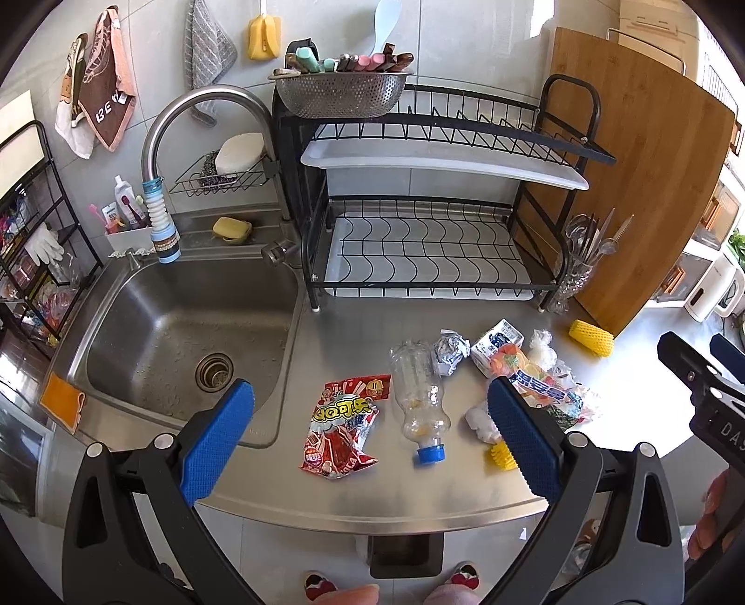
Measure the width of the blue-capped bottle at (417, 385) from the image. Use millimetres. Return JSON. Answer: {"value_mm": 52}
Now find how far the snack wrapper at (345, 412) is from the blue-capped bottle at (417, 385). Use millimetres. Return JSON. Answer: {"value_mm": 93}
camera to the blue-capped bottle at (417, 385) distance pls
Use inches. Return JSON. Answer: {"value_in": 13.1}
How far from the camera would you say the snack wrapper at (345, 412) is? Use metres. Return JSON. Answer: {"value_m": 0.320}
